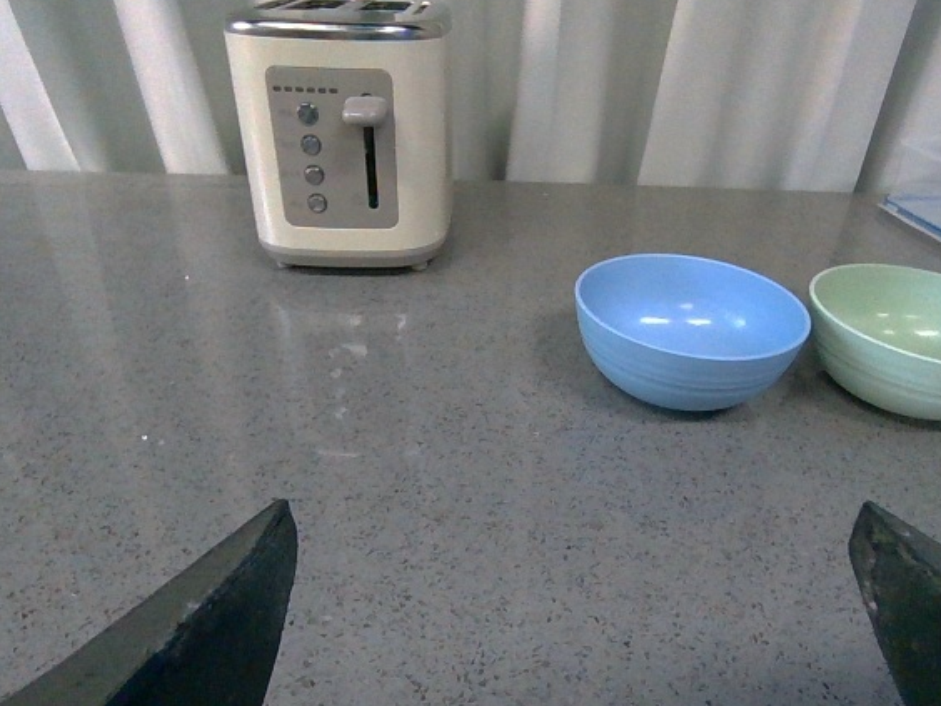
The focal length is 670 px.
### Where's the blue bowl @ [689, 332] relative to the claw, left or right?
right

### The green bowl @ [911, 329] sits on which side of the fingers, left or right?
right

### How much more must the gripper move forward for its fingers to be level with the blue bowl @ [689, 332]? In mm, please. Digits only.
318

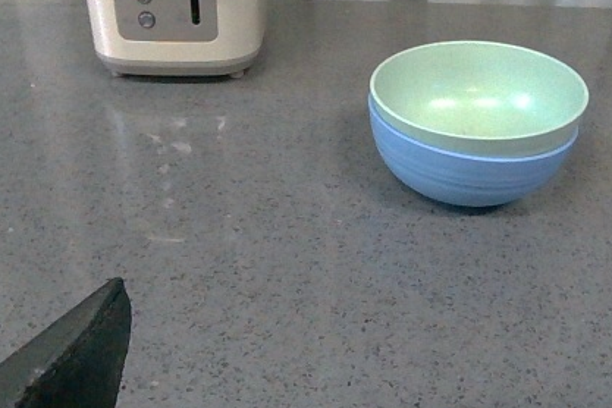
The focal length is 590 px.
### Where's the blue bowl @ [449, 176] relative to the claw, left or right?
right

### The green bowl @ [485, 99] sits on which side of the fingers, left or right?
right

### How much more must the gripper move forward for its fingers to be level with the blue bowl @ [449, 176]? In mm, please. Digits only.
227

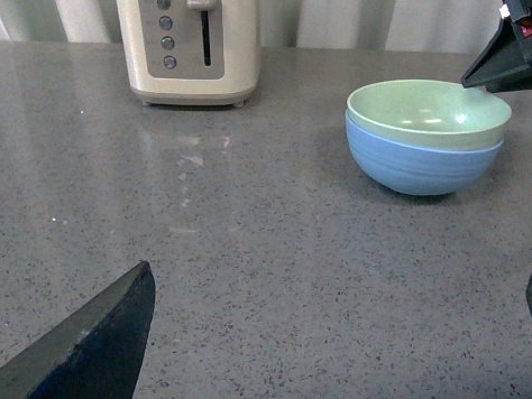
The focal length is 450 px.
### Where's the blue bowl @ [411, 169] relative to the claw, left or right?
right

### The green bowl @ [411, 111] sits on which side of the fingers, left or right?
right

### How much more must the gripper move forward for its fingers to be level with the blue bowl @ [411, 169]? In mm, please. Digits only.
220

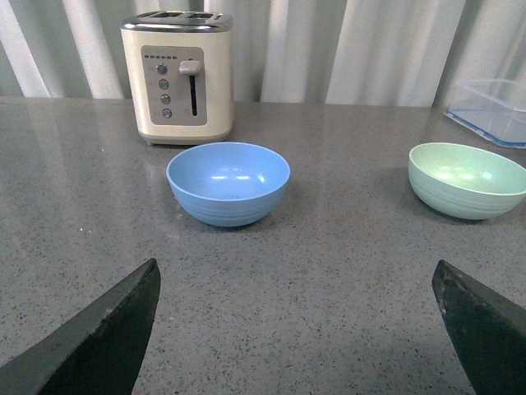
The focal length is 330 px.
### Where's the blue bowl @ [227, 184] relative to the claw, left or right?
left

### The green bowl @ [468, 181] sits on which side of the fingers, left or right?
right

### How much more must the gripper move forward for its fingers to be level with the blue bowl @ [227, 184]? In mm, please. Digits only.
297

